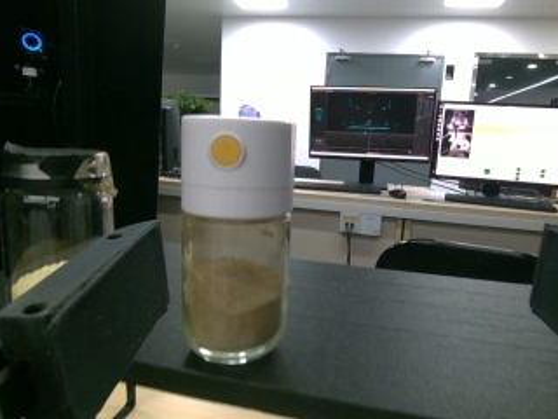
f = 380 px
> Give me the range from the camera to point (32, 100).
1386mm
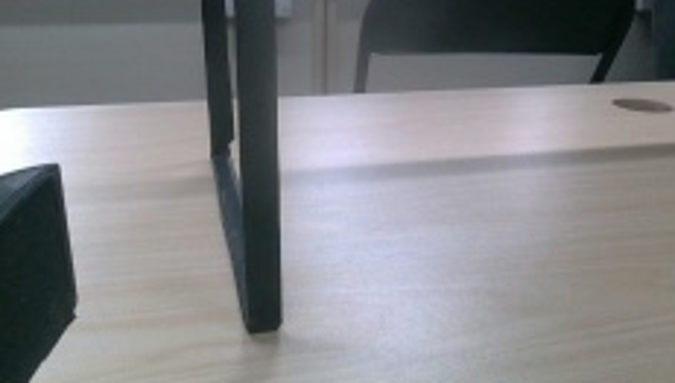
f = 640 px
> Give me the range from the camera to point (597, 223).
327mm
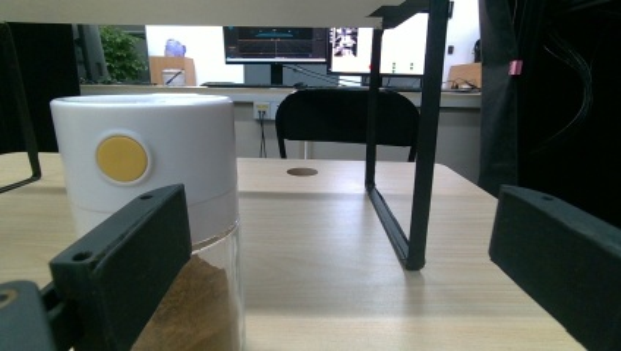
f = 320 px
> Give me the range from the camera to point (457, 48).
4393mm
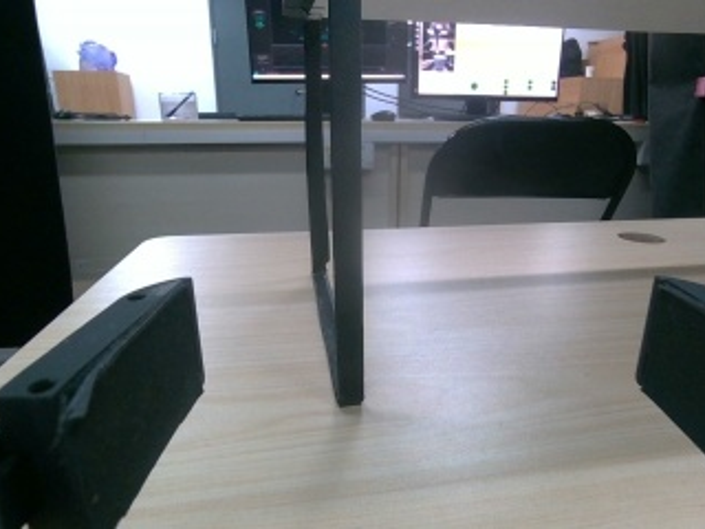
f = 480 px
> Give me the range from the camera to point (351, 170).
196mm
